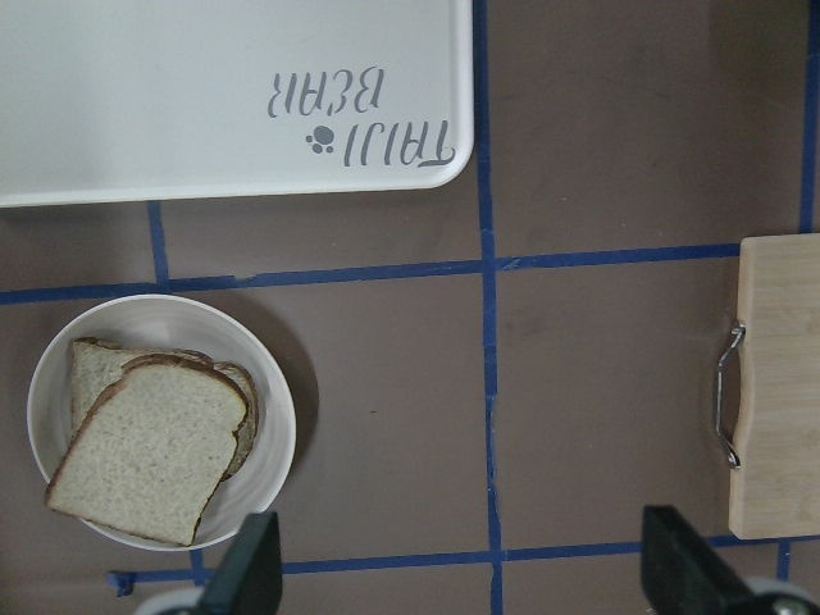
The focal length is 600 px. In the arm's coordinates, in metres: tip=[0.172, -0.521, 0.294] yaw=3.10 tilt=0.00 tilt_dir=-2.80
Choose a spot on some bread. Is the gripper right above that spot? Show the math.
Bread: at (146, 460)
Going straight down, the gripper lands at: (428, 340)
Gap right in the image ≈ -0.203 m
Gap up in the image ≈ -0.076 m
Image right, in the arm's axes = (cos(yaw), sin(yaw)) = (cos(3.10), sin(3.10)) = (-0.999, 0.042)
Image up, in the arm's axes = (-sin(yaw), cos(yaw)) = (-0.042, -0.999)
Move = gap right · image right + gap up · image up = -0.203 · (-0.999, 0.042) + (-0.076) · (-0.042, -0.999) = (0.206, 0.067) m
Target = tip + move = (0.172, -0.521) + (0.206, 0.067) = (0.378, -0.454) m
Distance to move = √(0.206² + 0.067²) = 0.217 m
Lined up (within 0.02 m)? 0.217 ≥ 0.02, so no
